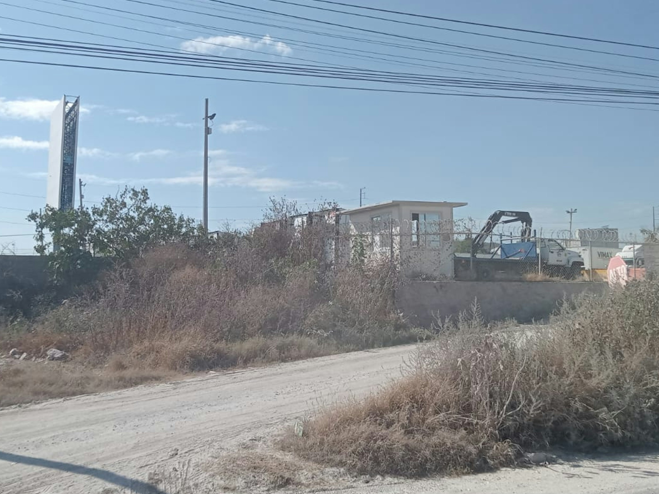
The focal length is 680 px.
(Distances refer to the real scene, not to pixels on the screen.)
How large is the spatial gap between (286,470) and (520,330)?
481 centimetres

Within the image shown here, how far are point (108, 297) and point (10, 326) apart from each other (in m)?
2.71

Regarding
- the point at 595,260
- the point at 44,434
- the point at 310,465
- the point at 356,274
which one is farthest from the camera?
the point at 595,260

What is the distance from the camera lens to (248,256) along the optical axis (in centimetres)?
2077

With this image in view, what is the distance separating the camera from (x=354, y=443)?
7859 millimetres

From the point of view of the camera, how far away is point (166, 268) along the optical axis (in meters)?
19.9

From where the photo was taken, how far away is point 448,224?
23.9 metres

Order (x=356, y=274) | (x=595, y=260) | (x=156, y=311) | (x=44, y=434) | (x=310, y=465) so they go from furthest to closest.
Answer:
(x=595, y=260)
(x=356, y=274)
(x=156, y=311)
(x=44, y=434)
(x=310, y=465)

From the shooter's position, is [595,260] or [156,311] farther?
[595,260]

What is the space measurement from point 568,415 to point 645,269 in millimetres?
6423

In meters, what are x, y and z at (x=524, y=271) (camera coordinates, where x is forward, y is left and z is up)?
(25.73, -7.23, -0.89)

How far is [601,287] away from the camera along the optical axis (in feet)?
61.2

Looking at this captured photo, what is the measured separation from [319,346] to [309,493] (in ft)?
32.0

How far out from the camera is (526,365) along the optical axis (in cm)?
910

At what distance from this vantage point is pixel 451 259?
75.8ft

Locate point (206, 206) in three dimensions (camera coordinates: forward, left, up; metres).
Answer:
(30.00, 5.44, 1.80)

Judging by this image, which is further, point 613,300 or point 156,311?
point 156,311

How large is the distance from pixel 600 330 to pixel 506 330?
138 cm

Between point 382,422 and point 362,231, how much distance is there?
1347cm

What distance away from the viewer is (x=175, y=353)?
14663 mm

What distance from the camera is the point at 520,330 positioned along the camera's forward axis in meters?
10.6

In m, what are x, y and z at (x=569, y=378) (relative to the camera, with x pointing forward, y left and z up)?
(8.96, -3.08, -1.68)

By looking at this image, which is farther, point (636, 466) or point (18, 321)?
point (18, 321)
